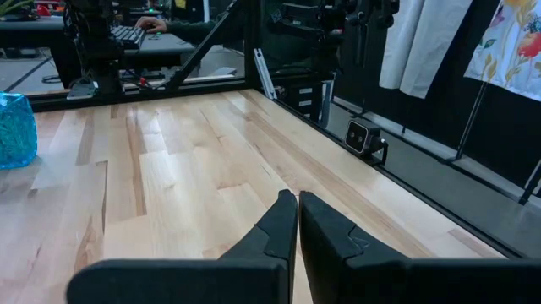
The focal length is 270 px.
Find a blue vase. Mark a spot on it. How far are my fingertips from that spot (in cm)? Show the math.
Where the fingertips would meet: at (298, 202), depth ≈ 11.0 cm
Blue vase: at (18, 122), depth ≈ 38.3 cm
Forward = object depth − fingertip depth = 38.3 − 11.0 = 27.3 cm
Right of the fingertips ≈ -37.0 cm
Down from the fingertips ≈ -6.4 cm
Distance = √(forward² + right² + down²) = √(27.3² + (-37.0)² + (-6.4)²) = 46.4 cm
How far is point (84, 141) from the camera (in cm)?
47.3
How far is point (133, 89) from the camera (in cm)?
67.3
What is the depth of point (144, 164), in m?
0.412
